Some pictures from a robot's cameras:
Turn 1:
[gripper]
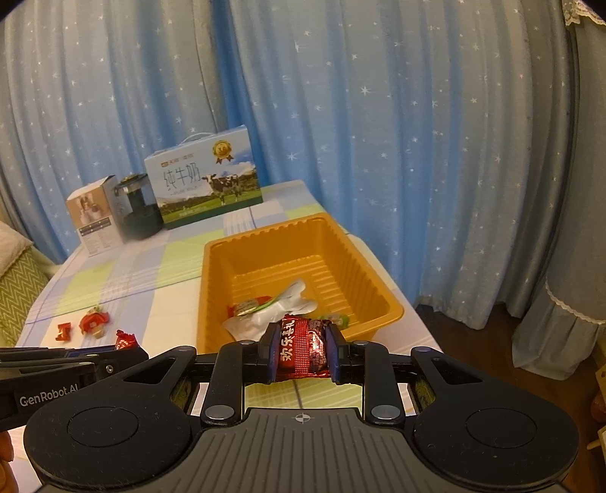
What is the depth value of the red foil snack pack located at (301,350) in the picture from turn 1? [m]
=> 0.128 m
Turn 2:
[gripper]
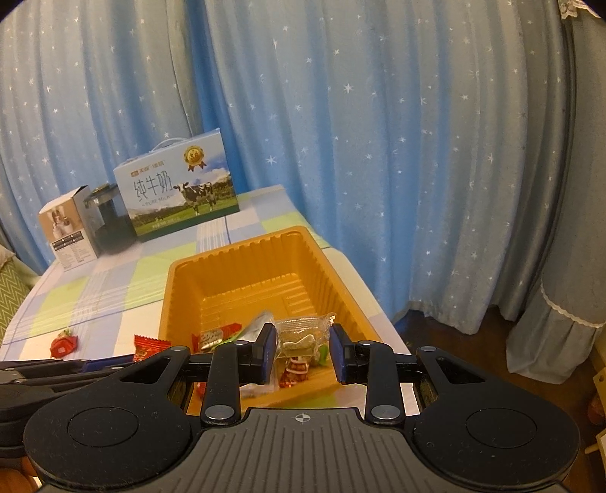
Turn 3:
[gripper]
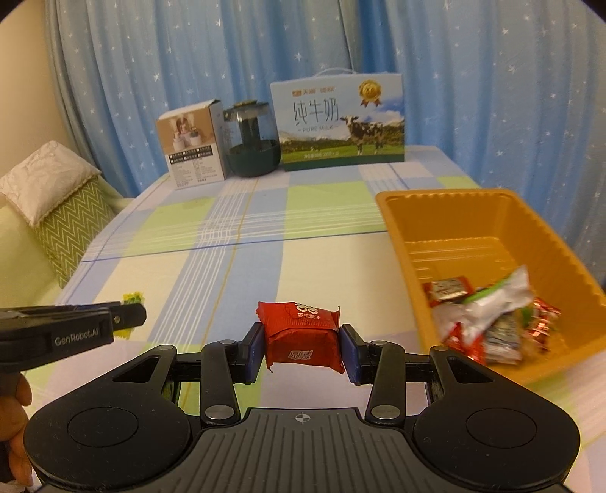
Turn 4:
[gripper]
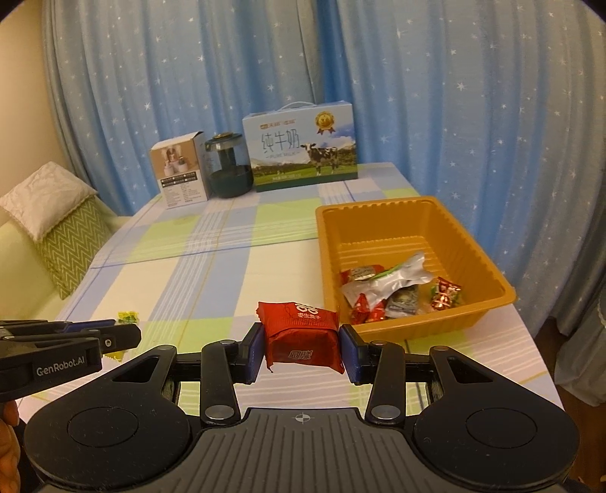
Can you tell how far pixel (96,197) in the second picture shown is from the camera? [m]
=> 0.550 m
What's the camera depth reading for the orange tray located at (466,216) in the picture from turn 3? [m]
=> 0.337 m
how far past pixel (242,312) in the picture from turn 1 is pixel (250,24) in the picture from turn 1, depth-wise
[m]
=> 0.235 m
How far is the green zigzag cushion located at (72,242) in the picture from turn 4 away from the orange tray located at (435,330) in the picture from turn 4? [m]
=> 1.423 m
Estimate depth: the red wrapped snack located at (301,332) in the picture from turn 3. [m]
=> 0.129 m
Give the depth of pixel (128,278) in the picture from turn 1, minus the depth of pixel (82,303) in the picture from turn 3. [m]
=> 0.178 m
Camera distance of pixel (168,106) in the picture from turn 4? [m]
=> 0.938 m
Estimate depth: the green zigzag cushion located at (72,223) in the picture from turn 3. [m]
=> 0.916 m
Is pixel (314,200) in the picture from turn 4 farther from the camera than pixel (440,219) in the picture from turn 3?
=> yep
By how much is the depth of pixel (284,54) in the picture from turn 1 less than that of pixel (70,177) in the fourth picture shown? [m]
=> 0.361 m
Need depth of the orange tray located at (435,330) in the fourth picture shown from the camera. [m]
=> 0.289 m
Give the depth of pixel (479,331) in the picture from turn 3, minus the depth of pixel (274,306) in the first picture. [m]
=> -0.129 m
